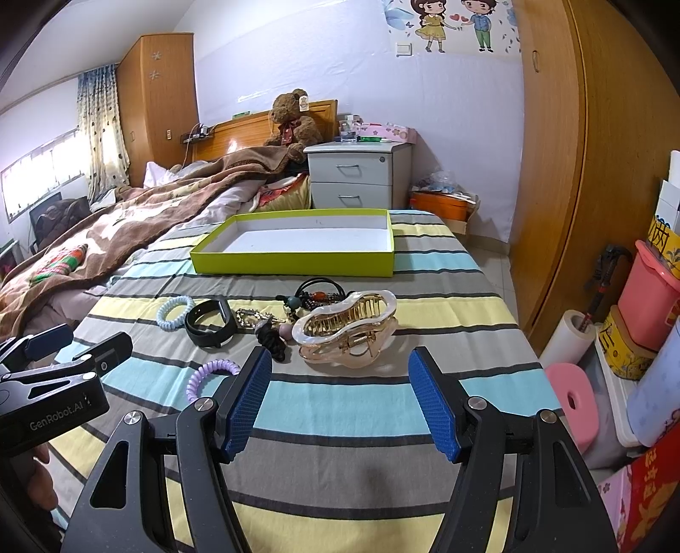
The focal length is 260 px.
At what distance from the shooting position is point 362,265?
0.988 feet

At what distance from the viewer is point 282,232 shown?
432mm

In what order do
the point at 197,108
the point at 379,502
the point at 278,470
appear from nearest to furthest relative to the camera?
1. the point at 379,502
2. the point at 278,470
3. the point at 197,108

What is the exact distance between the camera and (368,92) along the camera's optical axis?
3.939 feet

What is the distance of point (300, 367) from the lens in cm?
20.7

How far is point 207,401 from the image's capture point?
7.3 cm

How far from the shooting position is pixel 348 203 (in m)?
1.14

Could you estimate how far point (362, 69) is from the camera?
1135 millimetres

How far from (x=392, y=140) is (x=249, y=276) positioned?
1147 mm

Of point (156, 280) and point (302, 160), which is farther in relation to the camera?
point (302, 160)

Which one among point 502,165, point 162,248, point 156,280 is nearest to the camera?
point 156,280

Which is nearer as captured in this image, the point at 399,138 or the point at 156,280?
the point at 156,280

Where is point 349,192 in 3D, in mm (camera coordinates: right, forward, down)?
(50, 1103, -410)

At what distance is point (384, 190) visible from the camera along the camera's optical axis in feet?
3.39

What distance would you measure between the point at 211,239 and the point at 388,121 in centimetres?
131.4

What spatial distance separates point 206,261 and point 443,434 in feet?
1.14

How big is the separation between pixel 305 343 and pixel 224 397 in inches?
4.54

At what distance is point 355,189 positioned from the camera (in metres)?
1.08

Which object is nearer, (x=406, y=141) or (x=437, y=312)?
(x=437, y=312)

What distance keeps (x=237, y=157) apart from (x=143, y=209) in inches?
22.11

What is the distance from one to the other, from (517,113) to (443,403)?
1549 millimetres

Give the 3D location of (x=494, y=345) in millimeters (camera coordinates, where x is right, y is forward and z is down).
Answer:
(143, 205, 55)

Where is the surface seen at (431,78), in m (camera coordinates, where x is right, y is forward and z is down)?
(0.504, 1.017, -1.120)
